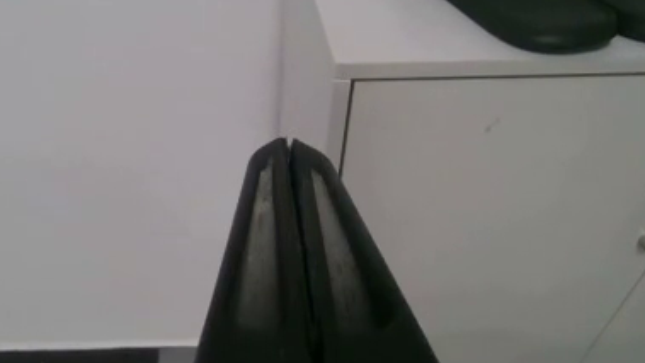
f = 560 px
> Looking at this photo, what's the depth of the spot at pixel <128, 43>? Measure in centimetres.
51.8
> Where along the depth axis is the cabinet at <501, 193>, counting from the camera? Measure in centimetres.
34.6
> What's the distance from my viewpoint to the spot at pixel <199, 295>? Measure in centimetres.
76.4
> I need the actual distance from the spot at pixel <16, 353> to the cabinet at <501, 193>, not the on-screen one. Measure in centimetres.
76.5
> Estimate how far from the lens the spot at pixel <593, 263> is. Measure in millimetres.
412
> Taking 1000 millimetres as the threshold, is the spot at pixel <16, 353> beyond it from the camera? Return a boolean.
False
